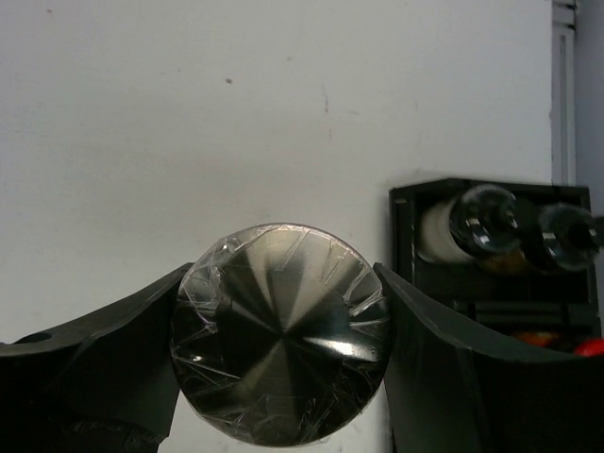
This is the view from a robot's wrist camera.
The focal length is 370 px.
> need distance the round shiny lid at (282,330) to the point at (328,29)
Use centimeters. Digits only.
41.8
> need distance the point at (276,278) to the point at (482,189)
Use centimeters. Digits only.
25.4
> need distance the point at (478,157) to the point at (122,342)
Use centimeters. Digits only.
43.7
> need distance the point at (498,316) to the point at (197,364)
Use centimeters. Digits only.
29.6
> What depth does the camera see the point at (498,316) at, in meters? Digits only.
0.322
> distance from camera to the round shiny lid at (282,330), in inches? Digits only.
4.3
